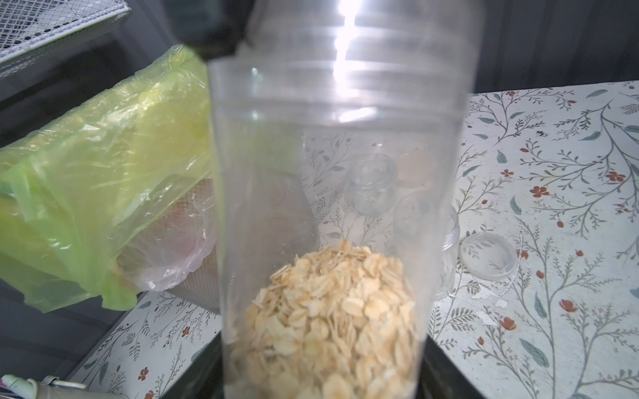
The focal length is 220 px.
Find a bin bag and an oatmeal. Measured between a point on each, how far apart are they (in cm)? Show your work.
Bin bag: at (103, 155), depth ~ 13.1 cm
Oatmeal: at (328, 321), depth ~ 6.0 cm
Difference in the image plane ~ 14.0 cm
Depth difference = 13.1 - 6.0 = 7.1 cm
Straight-line distance = sqrt(difference in the image plane**2 + depth difference**2) = sqrt(14.0**2 + 7.1**2) = 15.7 cm
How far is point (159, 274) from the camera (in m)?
0.19
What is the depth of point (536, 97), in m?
0.41
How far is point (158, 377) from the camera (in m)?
0.33
